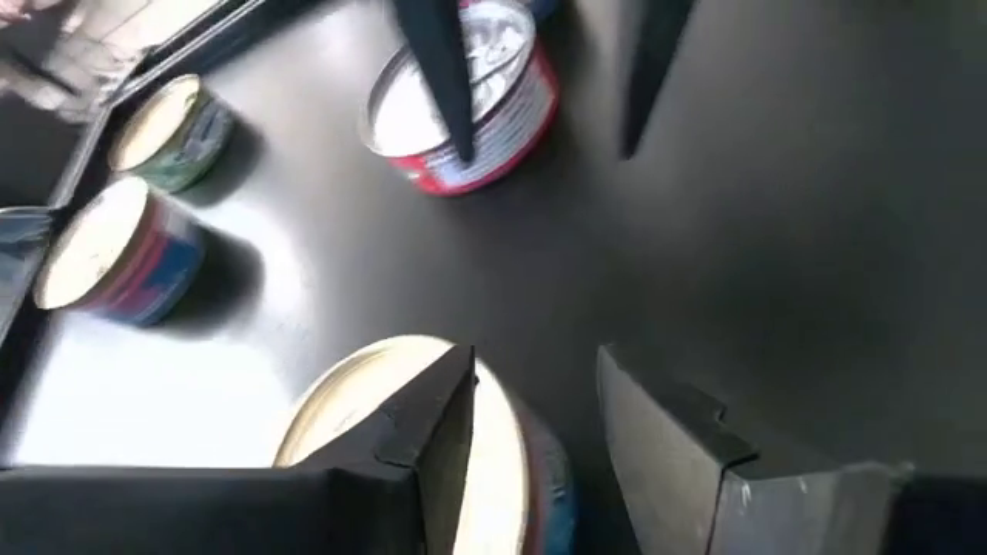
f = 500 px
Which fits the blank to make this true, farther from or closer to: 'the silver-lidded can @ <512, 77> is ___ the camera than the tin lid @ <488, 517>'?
farther from

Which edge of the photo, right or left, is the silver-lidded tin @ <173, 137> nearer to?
left

